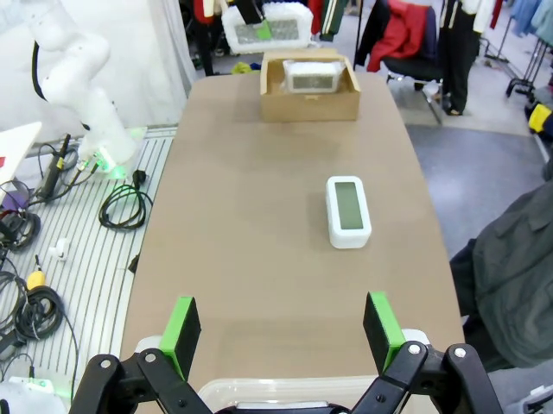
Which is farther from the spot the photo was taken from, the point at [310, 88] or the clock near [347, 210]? The point at [310, 88]
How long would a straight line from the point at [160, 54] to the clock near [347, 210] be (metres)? Roughly 1.646 metres
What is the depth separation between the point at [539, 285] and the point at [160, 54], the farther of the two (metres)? Roughly 1.195 metres
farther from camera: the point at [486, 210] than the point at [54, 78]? Yes
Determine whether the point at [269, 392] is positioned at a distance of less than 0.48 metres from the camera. Yes
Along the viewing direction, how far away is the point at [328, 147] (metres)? Roughly 0.721 metres
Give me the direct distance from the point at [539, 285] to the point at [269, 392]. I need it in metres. Roughly 0.514 metres
